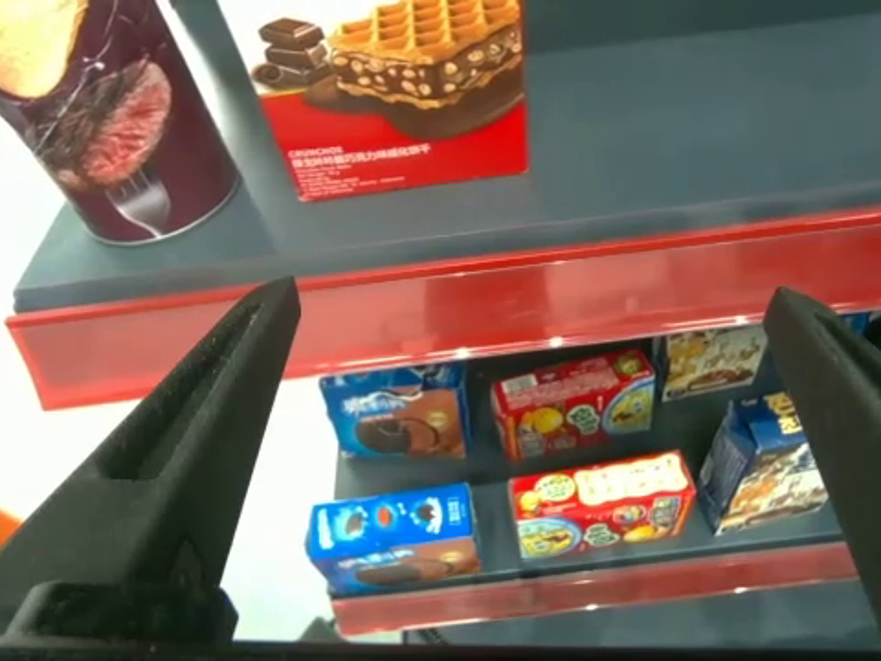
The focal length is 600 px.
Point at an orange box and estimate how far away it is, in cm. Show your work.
Position in the image: (601, 505)
Edge pixels: (516, 520), (695, 490)
Size in pixels = √((695 - 516)² + (520 - 490)²) = 181 px
Real size ≈ 13.6 cm
Distance from the camera = focal length × real size / size in pixels = 600 × 13.6 / 181 = 45.1 cm
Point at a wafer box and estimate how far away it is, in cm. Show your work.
Position in the image: (384, 79)
Edge pixels: (259, 100), (522, 100)
Size in pixels = 522 - 259 = 263 px
Real size ≈ 8.7 cm
Distance from the camera = focal length × real size / size in pixels = 600 × 8.7 / 263 = 19.8 cm
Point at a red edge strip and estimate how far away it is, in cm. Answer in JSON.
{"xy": [724, 575], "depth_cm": 49.6}
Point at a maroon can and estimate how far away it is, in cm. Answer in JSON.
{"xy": [74, 63], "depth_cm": 17.4}
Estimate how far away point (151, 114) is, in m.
0.19
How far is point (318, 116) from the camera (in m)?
0.20
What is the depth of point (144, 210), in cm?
21.0
